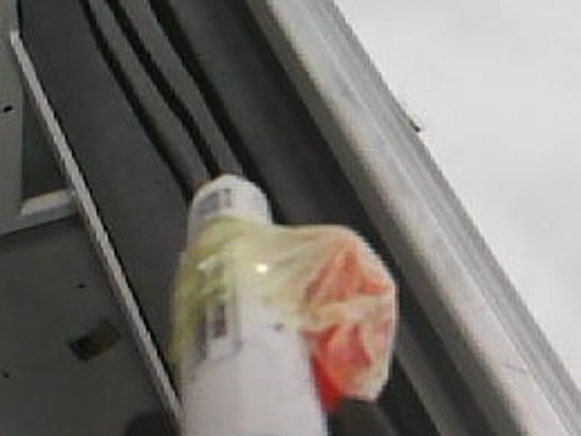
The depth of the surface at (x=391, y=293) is 138 mm.
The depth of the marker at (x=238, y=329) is 112 mm.
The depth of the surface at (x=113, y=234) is 748 mm.
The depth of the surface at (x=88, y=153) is 747 mm.
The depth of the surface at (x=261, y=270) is 125 mm.
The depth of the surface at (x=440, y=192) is 320 mm.
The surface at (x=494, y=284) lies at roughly 308 mm from the camera.
